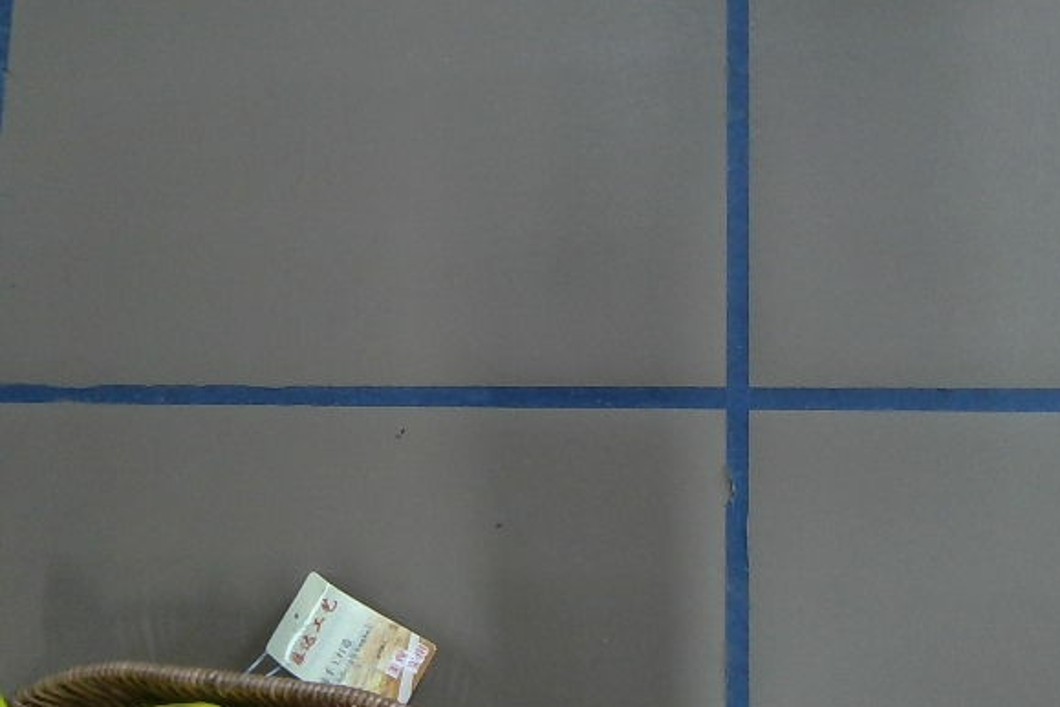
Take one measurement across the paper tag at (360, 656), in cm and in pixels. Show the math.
Physical size ~ 7.2 cm
Endpoints: (285, 612), (413, 688)
Size in the image = sqrt((413 - 285)**2 + (688 - 612)**2) = 149 px
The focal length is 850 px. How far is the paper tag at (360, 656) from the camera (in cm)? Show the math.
Distance = focal length * physical size / size in the image = 850 * 7.2 / 149 = 41.1 cm
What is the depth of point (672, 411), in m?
0.386
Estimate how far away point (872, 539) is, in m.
0.367
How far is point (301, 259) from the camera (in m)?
0.425
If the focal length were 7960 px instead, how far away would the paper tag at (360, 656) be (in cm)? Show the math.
Distance = focal length * physical size / size in the image = 7960 * 7.2 / 149 = 384.6 cm
